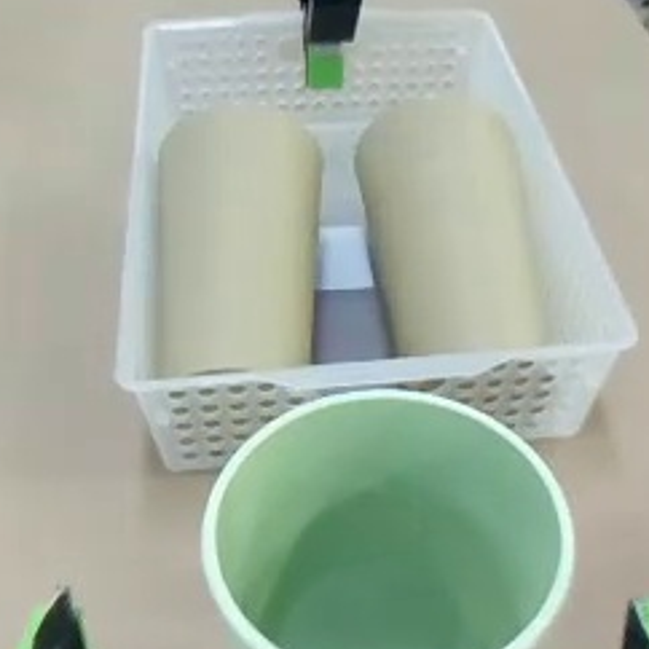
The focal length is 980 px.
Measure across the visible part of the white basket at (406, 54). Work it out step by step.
Actual size ≈ 21.0 cm
Edges: (128, 250), (582, 214)
Size in the image = √((582 - 128)² + (250 - 214)²) = 455 px
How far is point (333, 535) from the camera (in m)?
0.275
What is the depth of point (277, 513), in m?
0.254
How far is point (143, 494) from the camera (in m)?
0.422
